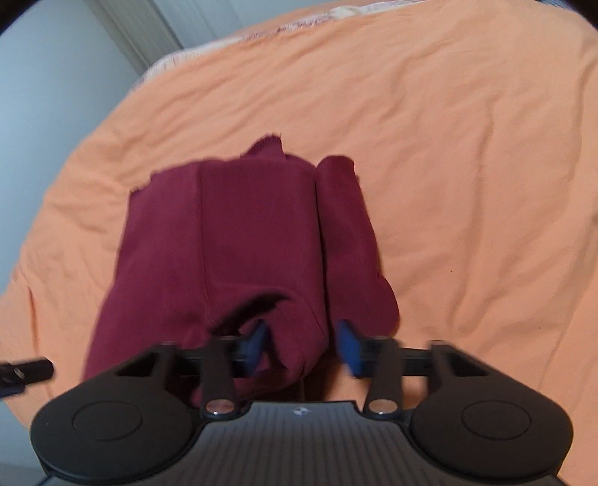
Determine whether the garment at x=242, y=232 is located at a distance greater than 8 inches from the camera. (Y/N)
N
Quick one: depth of the orange sheet at x=467, y=168 in inches? Don't use digits.
eight inches
Estimate depth: the surface at x=441, y=365. (in inches) Don't use digits.
three inches
Could you estimate how far the surface at x=233, y=128 is from the camera in inches? Don't use digits.
thirteen inches
Depth of the surface at x=327, y=291 from the viewer in inches? Don't use digits.
six inches
From where this photo was taken, how far away is the surface at x=290, y=185 in inches? Don't use digits.
seven inches
Where along the depth axis is the surface at x=471, y=343, counting from the camera in inches? Don't use digits.
six inches
what depth is the surface at x=453, y=287 at
(in inches) Don't use digits.
seven inches
